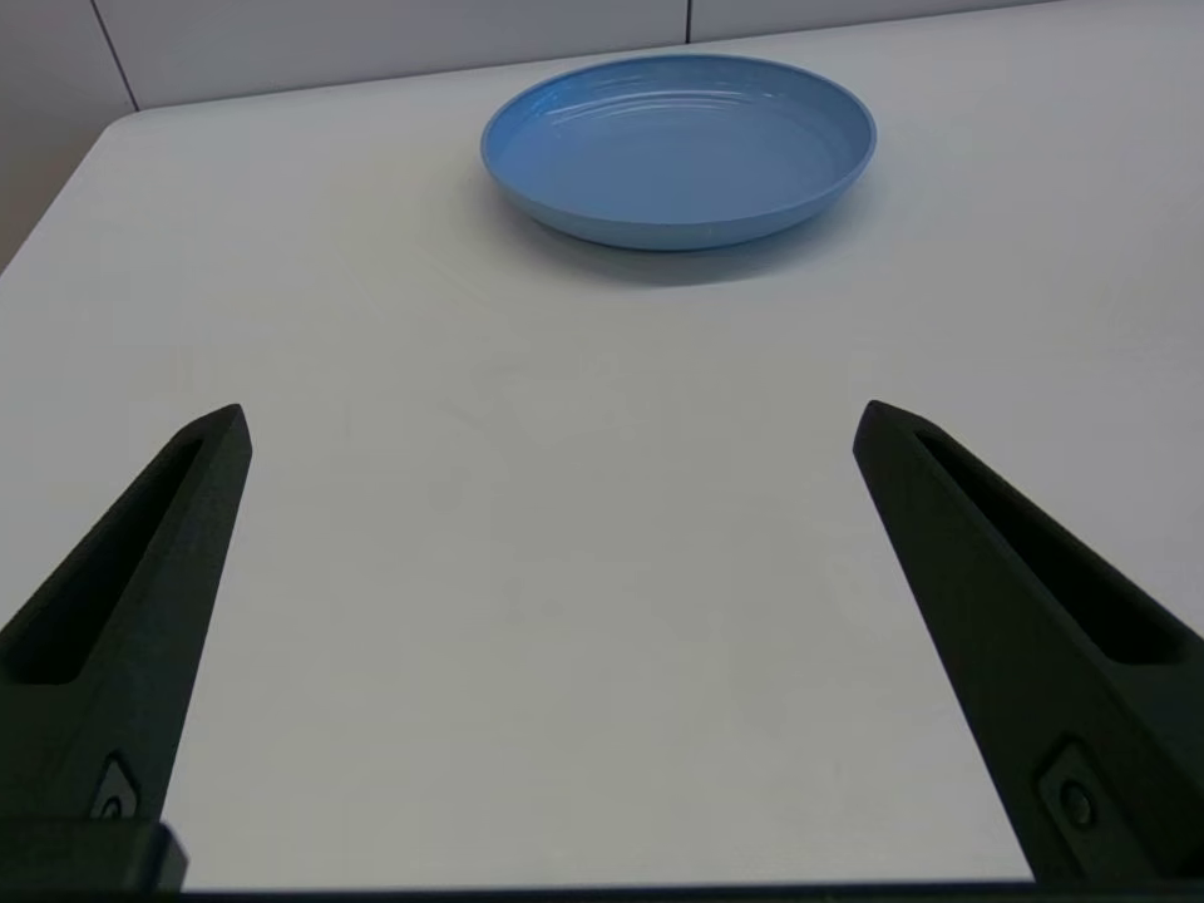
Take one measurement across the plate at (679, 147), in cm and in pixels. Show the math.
True size ≈ 19.7 cm
Edges: (482, 153), (873, 153)
Size in the image = 873 - 482 = 391 px
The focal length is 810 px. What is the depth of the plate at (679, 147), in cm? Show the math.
Depth = focal length × true size / size in the image = 810 × 19.7 / 391 = 40.8 cm
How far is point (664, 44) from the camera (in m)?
0.574
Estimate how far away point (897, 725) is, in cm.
21.8
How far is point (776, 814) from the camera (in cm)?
20.5
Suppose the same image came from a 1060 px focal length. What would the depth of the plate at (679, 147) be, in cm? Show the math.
Depth = focal length × true size / size in the image = 1060 × 19.7 / 391 = 53.4 cm
